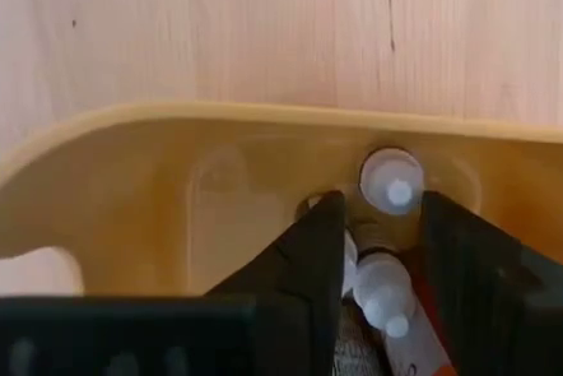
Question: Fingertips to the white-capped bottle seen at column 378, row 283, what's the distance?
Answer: 1.8 cm.

